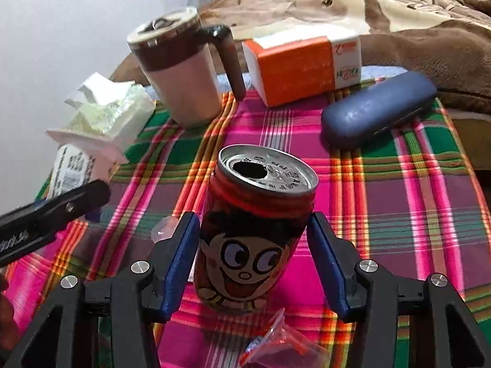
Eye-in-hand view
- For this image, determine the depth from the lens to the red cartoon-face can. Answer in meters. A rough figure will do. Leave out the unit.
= 0.09
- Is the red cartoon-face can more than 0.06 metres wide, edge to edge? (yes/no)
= No.
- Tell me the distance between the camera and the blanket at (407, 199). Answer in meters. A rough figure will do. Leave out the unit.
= 0.17
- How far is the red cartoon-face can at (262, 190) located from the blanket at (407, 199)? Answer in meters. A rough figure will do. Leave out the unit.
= 0.15
